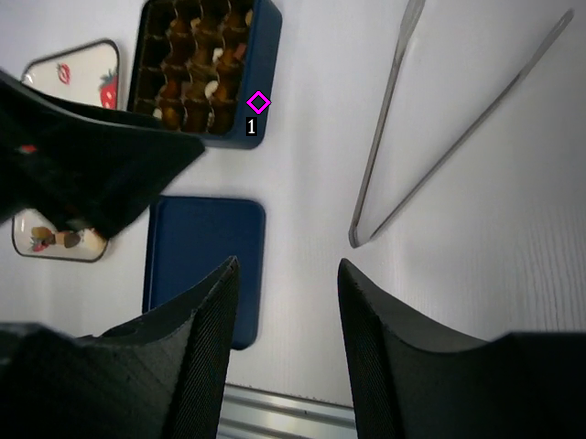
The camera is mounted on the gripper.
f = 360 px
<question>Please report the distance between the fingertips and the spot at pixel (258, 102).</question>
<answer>Close to 12.4in.</answer>
